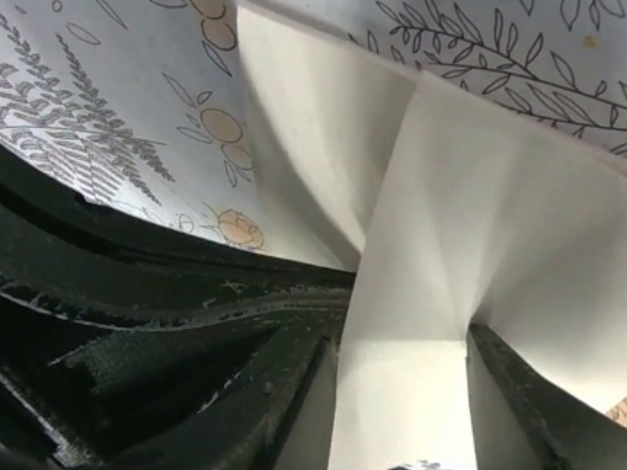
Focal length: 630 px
Between pixel 252,156 and pixel 602,358, the one that comes first in depth is pixel 602,358.
Between pixel 226,259 and pixel 492,435, the one that comes first in depth is pixel 492,435.
Between pixel 351,352 and pixel 85,163, the one that comes first in depth is pixel 351,352.
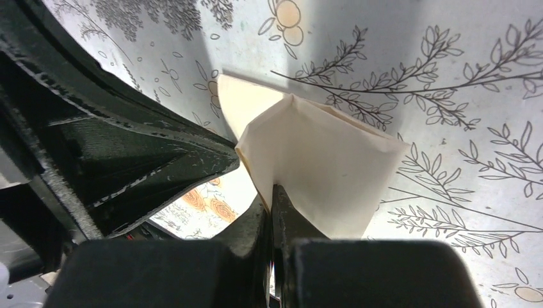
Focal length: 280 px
Between pixel 314,187 and pixel 19,77, the one that comes first in depth is pixel 19,77.
Between pixel 109,200 and pixel 148,55, the one that comes first in depth is pixel 109,200.
Between pixel 504,131 and pixel 308,128, the one that comes first in depth is pixel 504,131.
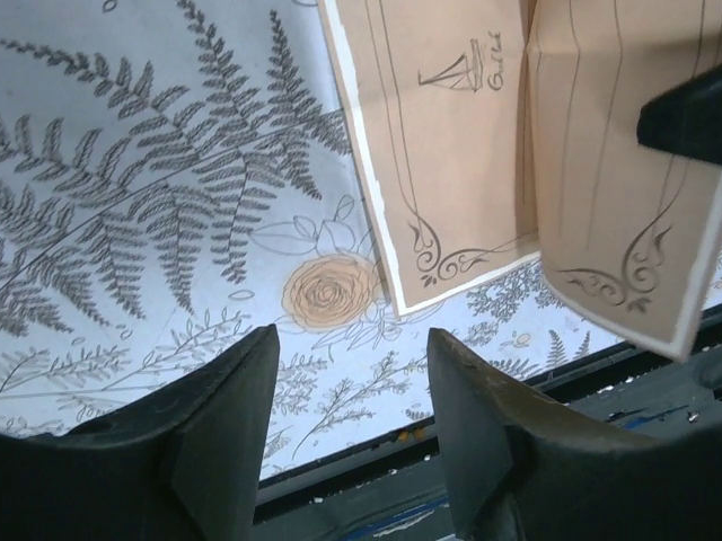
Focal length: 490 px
Between pixel 7,179 and pixel 614,378, the one that comes first in depth is pixel 7,179.
Between pixel 702,387 and pixel 244,168, the one that comes first in depth is pixel 244,168.
Between pixel 656,150 and pixel 492,427, the one that comes first in depth is pixel 492,427.
